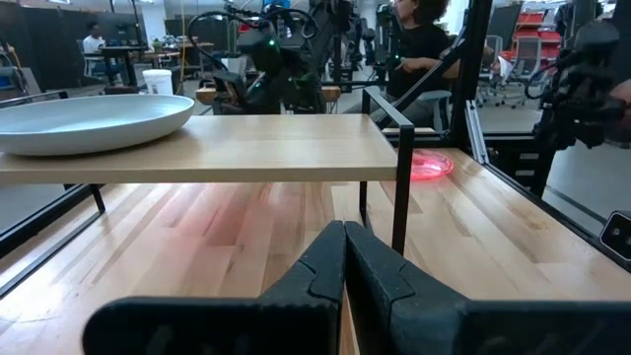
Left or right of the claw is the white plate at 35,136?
left
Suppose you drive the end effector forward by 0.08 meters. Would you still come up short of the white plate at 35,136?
yes
